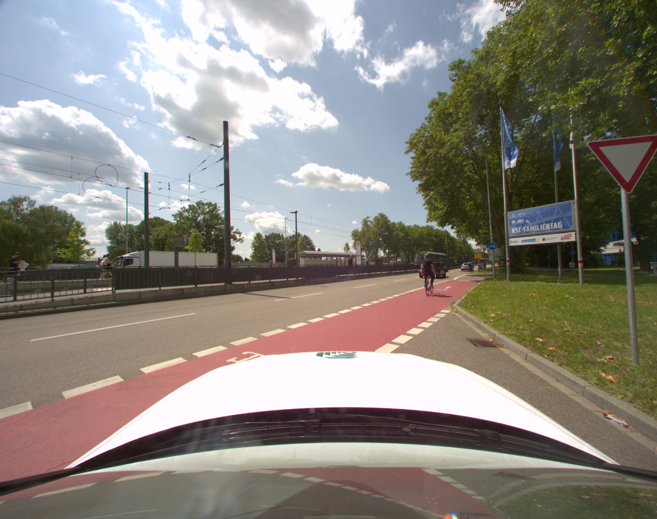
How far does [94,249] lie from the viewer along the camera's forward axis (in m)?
31.1

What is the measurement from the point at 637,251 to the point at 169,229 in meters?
79.6

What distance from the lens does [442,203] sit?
2702cm

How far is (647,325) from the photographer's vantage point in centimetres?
450

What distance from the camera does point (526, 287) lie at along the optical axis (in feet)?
35.1

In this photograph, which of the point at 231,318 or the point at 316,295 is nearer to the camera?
the point at 231,318

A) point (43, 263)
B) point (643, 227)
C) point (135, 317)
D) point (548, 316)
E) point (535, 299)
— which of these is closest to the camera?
point (548, 316)

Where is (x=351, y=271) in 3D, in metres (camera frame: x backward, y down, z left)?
(-22.02, 1.22, -1.65)

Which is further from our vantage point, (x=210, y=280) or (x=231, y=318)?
(x=210, y=280)

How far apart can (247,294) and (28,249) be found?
5734cm

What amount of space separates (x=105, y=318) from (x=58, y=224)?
62.0 meters

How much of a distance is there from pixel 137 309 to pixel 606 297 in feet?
48.8

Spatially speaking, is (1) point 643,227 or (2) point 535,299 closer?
(2) point 535,299

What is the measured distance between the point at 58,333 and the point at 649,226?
2032 inches

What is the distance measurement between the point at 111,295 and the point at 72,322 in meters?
2.67

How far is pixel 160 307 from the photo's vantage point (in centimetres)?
834

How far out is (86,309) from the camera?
7.77 meters

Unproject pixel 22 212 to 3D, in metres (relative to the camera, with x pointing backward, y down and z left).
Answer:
(-43.25, -7.83, 54.70)

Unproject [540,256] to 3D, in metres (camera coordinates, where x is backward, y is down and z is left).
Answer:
(-74.83, -0.49, -63.20)

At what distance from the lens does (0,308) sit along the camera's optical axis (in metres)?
6.74

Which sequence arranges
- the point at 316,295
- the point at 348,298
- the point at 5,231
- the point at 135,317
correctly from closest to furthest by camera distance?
the point at 135,317 < the point at 348,298 < the point at 316,295 < the point at 5,231

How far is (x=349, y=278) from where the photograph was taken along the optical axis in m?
20.9

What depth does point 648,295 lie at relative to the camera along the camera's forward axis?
7949 millimetres
